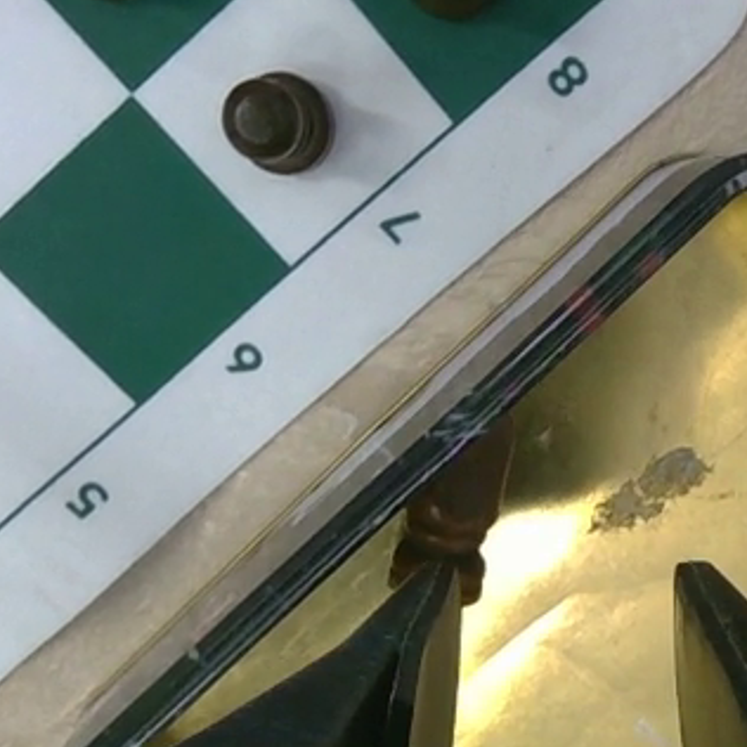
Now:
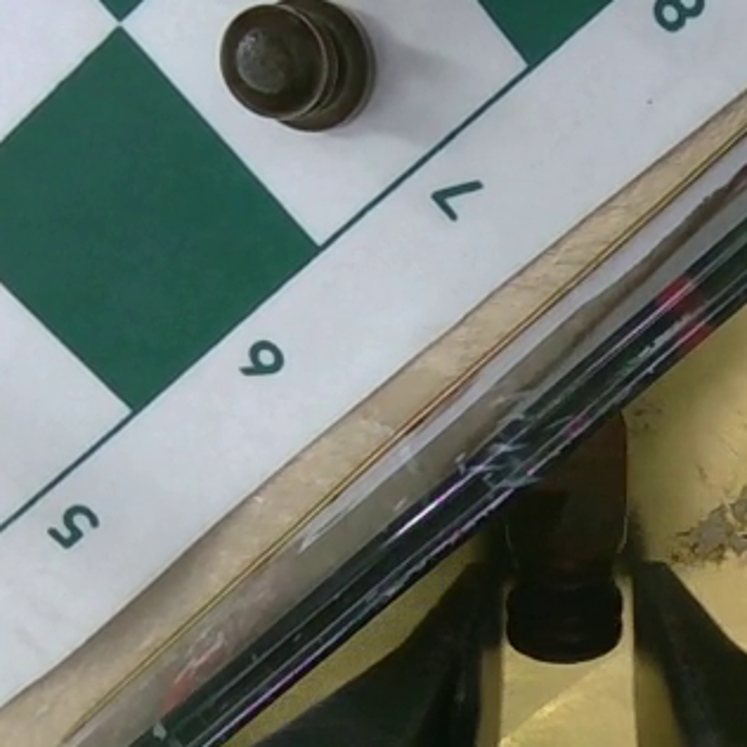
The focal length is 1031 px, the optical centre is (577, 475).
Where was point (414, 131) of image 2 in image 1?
[365, 174]
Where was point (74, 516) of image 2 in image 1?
[88, 492]
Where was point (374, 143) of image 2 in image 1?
[333, 184]
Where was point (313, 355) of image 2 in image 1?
[285, 355]
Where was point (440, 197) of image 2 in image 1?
[387, 226]
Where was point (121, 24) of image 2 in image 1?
[133, 95]
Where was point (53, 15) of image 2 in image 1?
[78, 89]
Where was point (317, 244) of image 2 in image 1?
[289, 265]
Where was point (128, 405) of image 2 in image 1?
[133, 398]
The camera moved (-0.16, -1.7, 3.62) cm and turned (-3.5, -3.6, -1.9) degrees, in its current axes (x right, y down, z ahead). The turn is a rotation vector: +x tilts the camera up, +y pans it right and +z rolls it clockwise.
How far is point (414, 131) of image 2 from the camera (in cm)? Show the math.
Match in image 1: (365, 174)
Lens distortion: small
Corrected for the turn = (365, 174) rotated by (3.5, 3.6, 1.9) degrees = (439, 102)
Parallax in y = 102 − 131 = -29 px
Pixels from centre = 102 − 475 = -373 px
Depth = (focal length × move down − pixels from centre × move ahead) ÷ parallax = (1031 × (-1.7) − (-373) × 3.62) ÷ (-29) = (-1752.7 − (-1350.26)) ÷ (-29) = -402.44 ÷ (-29) = 13.9 cm
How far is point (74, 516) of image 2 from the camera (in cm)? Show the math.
Match in image 1: (88, 492)
Lens distortion: small
Corrected for the turn = (88, 492) rotated by (3.5, 3.6, 1.9) degrees = (165, 415)
Parallax in y = 415 − 516 = -101 px
Pixels from centre = 415 − 475 = -60 px
Depth = (focal length × move down − pixels from centre × move ahead) ÷ parallax = (1031 × (-1.7) − (-60) × 3.62) ÷ (-101) = (-1752.7 − (-217.2)) ÷ (-101) = -1535.5 ÷ (-101) = 15.2 cm
